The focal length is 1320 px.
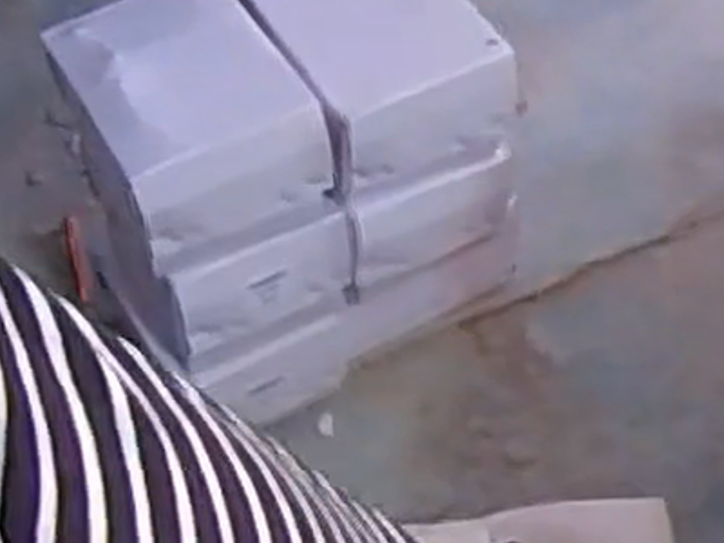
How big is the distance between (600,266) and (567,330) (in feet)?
0.244

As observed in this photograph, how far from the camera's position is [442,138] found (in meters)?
0.899

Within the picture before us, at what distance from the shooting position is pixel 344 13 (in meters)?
0.886

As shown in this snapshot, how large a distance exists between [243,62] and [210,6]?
0.214 ft

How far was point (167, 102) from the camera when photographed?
86.3 centimetres

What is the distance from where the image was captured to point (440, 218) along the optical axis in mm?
963

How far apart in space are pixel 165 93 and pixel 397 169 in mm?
160

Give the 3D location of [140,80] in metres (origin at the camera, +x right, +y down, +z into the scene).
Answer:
(-0.143, -0.124, 0.872)

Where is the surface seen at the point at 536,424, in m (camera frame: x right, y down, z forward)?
(0.140, 0.123, 1.051)

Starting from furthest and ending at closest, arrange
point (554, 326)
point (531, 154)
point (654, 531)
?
point (531, 154), point (554, 326), point (654, 531)

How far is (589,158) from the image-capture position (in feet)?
4.098

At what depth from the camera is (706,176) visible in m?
1.199

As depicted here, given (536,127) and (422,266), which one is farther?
(536,127)

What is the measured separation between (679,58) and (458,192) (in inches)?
16.55

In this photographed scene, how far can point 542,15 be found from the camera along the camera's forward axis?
4.706 feet

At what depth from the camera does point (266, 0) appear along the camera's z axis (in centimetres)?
91.0

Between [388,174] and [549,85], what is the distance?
444 mm

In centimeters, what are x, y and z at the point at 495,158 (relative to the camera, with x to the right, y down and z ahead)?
(9.7, -8.3, 95.9)

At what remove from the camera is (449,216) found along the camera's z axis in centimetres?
96.6

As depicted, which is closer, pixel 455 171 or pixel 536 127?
pixel 455 171

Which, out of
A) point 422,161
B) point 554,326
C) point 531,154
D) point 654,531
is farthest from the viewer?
point 531,154

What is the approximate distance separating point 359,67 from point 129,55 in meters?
0.151

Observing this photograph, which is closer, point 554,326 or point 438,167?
point 438,167
